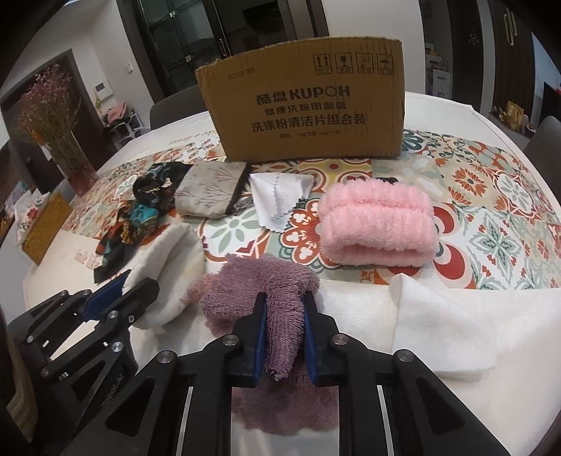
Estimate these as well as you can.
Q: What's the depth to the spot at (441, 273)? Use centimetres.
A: 13.6
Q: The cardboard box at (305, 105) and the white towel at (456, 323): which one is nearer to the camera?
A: white towel
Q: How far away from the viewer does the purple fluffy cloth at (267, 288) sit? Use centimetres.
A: 12.4
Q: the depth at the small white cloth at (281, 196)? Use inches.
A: 8.1
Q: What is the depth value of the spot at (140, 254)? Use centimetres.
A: 22.5
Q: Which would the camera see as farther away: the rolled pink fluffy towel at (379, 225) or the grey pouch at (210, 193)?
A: grey pouch
